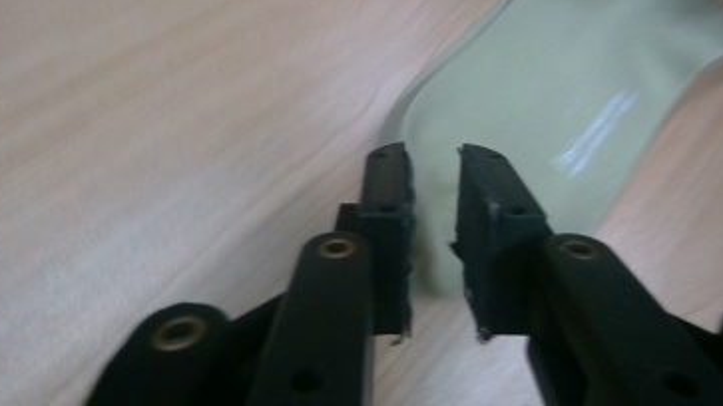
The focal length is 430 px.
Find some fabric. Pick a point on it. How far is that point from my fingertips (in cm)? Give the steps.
Where the fingertips would meet: at (429, 196), depth: about 11.4 cm
Fabric: at (558, 84), depth: about 16.3 cm
Ahead = object depth - fingertip depth = 16.3 - 11.4 = 4.9 cm
Right of the fingertips: about 5.3 cm
Down from the fingertips: about -3.9 cm
Distance = sqrt(ahead^2 + right^2 + down^2) = sqrt(4.9^2 + 5.3^2 + (-3.9)^2) = 8.2 cm
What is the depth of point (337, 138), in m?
0.15
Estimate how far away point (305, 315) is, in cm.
5.7
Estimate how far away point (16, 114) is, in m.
0.14
